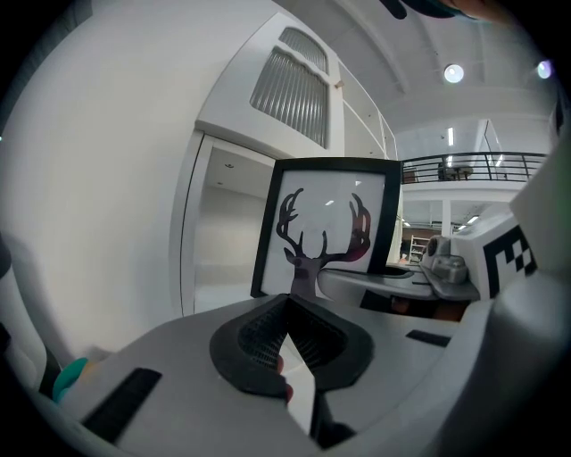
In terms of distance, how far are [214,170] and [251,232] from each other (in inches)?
9.43

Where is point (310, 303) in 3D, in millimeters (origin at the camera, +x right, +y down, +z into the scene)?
(17, 54, 88)

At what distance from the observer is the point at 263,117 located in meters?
0.172

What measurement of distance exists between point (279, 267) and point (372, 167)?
160mm

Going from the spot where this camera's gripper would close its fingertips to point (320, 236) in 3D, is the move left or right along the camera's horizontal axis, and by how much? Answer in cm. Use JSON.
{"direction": "right", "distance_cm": 3.0}

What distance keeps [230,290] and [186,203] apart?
18.4 cm

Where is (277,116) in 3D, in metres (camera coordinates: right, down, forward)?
(-0.014, -0.188, 0.188)

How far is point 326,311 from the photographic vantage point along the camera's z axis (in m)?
0.074

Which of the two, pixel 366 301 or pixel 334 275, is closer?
pixel 366 301

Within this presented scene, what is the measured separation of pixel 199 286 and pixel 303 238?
0.750ft

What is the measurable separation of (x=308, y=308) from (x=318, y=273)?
58 millimetres

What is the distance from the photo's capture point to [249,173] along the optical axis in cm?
24.2

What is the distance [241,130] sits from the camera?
6.17 inches

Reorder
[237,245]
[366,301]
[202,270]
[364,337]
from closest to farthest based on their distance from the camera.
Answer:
1. [364,337]
2. [366,301]
3. [202,270]
4. [237,245]

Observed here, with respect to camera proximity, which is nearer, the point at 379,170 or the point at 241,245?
the point at 379,170

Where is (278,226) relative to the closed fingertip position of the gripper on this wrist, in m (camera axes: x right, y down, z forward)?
(-0.018, -0.056, 0.068)

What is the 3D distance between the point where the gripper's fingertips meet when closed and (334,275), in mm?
36

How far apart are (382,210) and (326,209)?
5.8 cm

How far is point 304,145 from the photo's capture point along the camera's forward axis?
22.1 cm

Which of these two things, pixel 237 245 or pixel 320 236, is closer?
pixel 320 236

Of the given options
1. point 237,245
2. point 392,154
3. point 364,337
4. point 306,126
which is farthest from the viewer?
point 392,154

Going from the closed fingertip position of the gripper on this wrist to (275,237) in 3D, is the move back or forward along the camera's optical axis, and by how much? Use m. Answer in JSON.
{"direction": "forward", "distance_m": 0.070}

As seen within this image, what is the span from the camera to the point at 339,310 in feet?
0.244

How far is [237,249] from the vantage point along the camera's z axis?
1.345 ft

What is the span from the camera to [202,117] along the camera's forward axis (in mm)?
125

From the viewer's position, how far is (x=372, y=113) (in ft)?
1.829

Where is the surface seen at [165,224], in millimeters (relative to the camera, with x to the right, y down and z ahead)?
(-146, -4, 131)
